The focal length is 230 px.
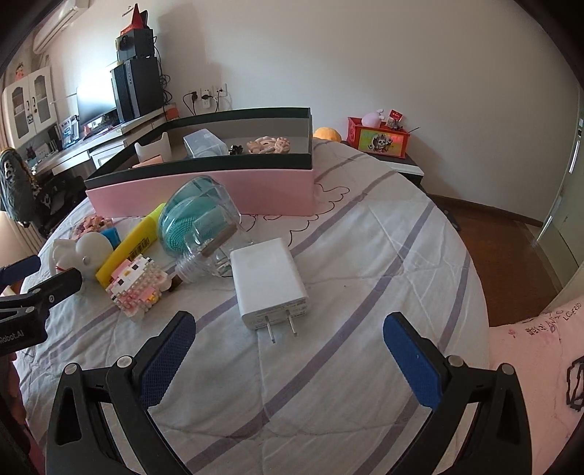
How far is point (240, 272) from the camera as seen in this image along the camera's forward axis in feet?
0.442

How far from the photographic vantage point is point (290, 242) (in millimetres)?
178

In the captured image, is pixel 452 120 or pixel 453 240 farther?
pixel 452 120

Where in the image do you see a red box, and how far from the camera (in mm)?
(380, 141), 1056 mm

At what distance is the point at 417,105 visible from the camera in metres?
1.023

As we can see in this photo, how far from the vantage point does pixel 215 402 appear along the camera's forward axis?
0.312 ft

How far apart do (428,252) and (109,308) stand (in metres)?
0.265

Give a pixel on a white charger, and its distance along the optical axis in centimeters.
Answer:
[270,281], 12.9 centimeters

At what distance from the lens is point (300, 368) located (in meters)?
0.110

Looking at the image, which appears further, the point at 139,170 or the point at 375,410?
the point at 139,170

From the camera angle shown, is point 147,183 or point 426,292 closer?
point 426,292

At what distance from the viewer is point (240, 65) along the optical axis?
955mm

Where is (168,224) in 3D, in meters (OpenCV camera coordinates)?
(-0.091, -0.020, 0.154)

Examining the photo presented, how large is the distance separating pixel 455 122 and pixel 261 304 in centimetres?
172.5

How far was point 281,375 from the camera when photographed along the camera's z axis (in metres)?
0.107

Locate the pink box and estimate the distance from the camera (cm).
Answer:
[256,190], 18.8 cm

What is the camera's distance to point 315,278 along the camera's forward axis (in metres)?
0.152

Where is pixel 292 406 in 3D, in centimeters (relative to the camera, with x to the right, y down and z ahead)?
(0.2, 7.9, 9.4)

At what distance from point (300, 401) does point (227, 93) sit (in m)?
1.470

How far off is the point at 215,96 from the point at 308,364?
1.475 metres
